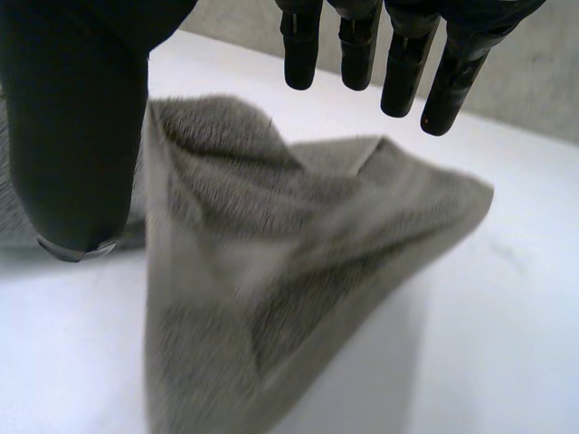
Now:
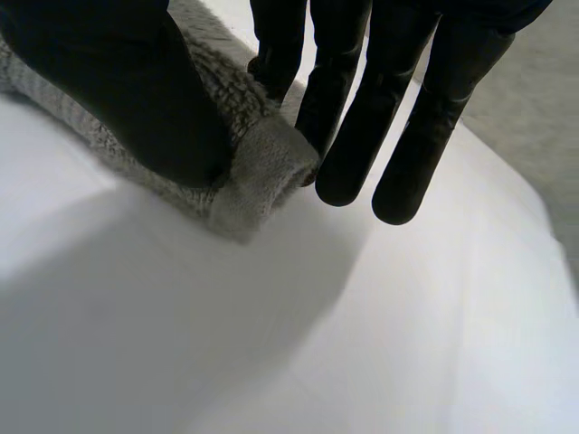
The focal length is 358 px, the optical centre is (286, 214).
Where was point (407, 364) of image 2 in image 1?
out of view
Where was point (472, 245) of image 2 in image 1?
out of view
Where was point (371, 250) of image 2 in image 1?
[575, 333]
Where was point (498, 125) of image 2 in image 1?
out of view
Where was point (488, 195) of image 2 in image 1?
out of view
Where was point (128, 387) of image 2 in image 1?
out of view
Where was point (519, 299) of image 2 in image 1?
out of view
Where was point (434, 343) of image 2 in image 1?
out of view
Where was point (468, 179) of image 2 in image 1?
out of view
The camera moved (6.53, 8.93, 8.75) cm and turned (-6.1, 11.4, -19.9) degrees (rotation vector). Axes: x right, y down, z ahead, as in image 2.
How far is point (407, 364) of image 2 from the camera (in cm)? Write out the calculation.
Match in image 1: out of view, so can't triangulate
Depth ≈ 16.0 cm
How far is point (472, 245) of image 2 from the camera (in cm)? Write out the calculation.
Match in image 1: out of view, so can't triangulate
Depth ≈ 27.4 cm
